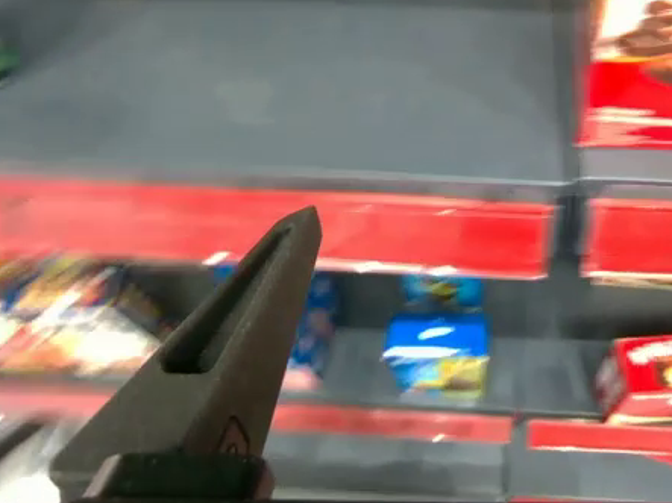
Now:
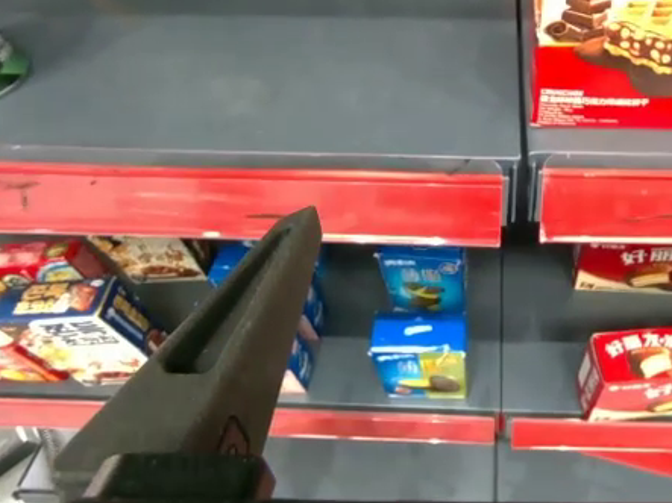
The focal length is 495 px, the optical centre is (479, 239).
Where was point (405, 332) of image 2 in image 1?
[424, 335]
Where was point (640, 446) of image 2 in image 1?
[662, 450]
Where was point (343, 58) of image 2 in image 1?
[363, 55]
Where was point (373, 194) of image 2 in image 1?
[399, 221]
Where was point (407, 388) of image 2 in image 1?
[423, 387]
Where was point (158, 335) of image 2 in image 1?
[171, 324]
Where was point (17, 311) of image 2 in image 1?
[26, 301]
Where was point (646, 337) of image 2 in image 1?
out of view
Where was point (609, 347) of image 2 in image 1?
[632, 354]
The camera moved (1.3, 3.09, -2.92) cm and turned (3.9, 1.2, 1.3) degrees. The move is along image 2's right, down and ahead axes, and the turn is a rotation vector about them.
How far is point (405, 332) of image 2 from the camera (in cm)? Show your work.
Same point in image 1: (424, 335)
Lens distortion: small
Without the rotation = (424, 335) rotated by (-3.9, -1.2, -1.3) degrees = (415, 372)
Parallax in y = 372 − 332 = 40 px
Pixels from centre = 372 − 239 = 133 px
Depth = (focal length × move down − pixels from centre × move ahead) ÷ parallax = (495 × 3.09 − 133 × (-2.92)) ÷ 40 = (1529.55 − (-388.36)) ÷ 40 = 1917.91 ÷ 40 = 47.9 cm
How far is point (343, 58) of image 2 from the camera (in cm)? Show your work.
Same point in image 1: (363, 55)
Lens distortion: small
Without the rotation = (363, 55) rotated by (-3.9, -1.2, -1.3) degrees = (351, 94)
Parallax in y = 94 − 58 = 36 px
Pixels from centre = 94 − 239 = -145 px
Depth = (focal length × move down − pixels from centre × move ahead) ÷ parallax = (495 × 3.09 − (-145) × (-2.92)) ÷ 36 = (1529.55 − 423.4) ÷ 36 = 1106.15 ÷ 36 = 30.7 cm
